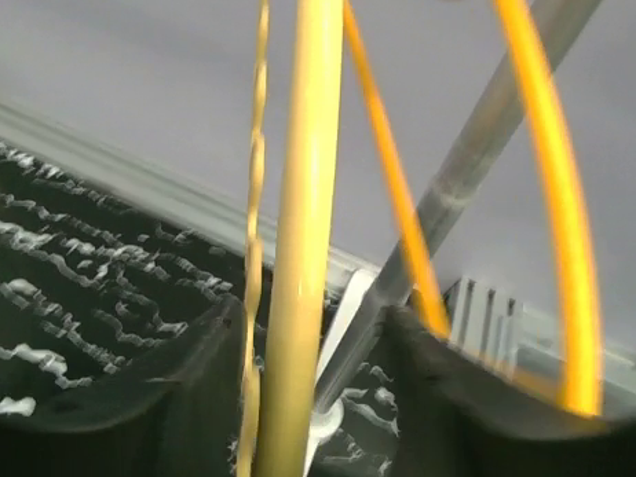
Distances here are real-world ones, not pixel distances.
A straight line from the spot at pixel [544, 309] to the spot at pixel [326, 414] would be 35.9 centimeters long.
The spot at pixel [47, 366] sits 50.6 centimeters from the camera.
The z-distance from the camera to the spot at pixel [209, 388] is 11.0 centimeters.
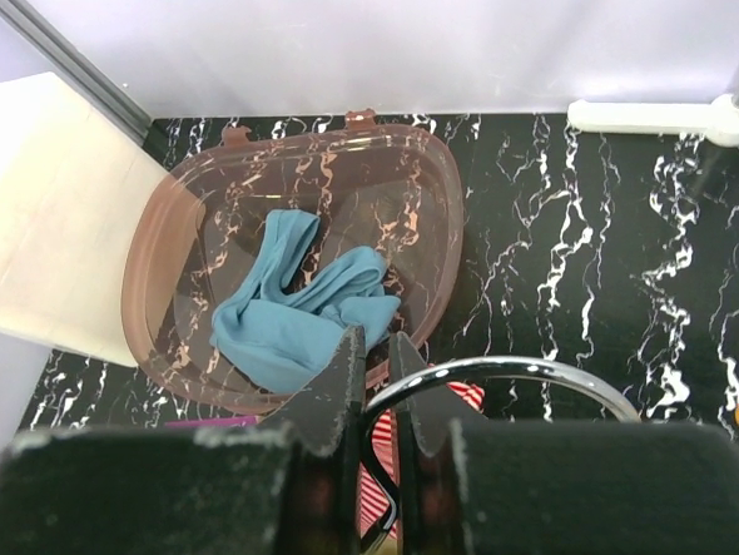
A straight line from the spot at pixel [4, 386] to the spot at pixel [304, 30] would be 65.3 centimeters long.
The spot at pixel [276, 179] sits 76.0 centimeters from the camera.
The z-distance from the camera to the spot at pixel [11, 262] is 51.4 centimeters.
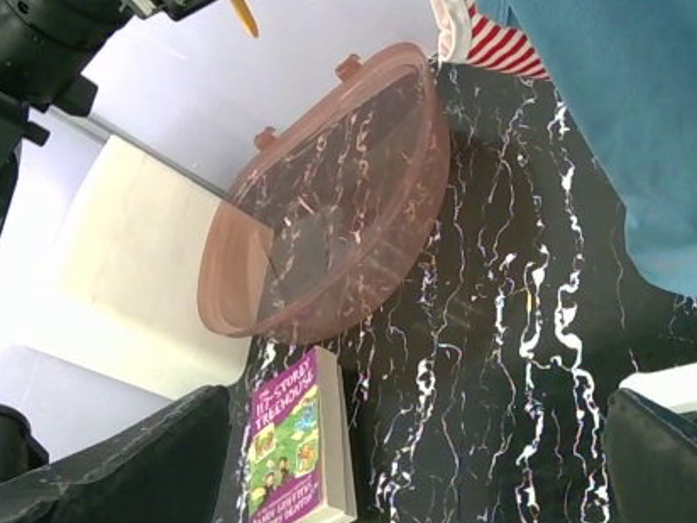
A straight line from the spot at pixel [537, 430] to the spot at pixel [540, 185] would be 27.2 centimeters long.
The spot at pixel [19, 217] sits 105.7 centimeters from the camera.
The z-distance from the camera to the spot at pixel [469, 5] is 40.6 centimeters.
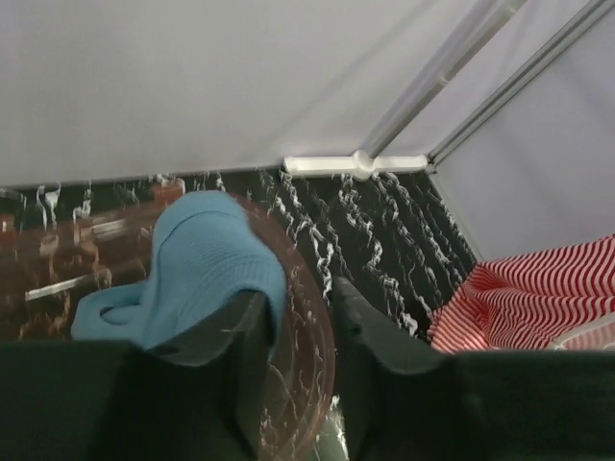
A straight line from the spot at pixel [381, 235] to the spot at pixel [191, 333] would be 67.3 centimeters long.
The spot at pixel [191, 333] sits 8.8 centimeters from the camera.
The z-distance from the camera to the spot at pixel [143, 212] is 45.2 centimeters.
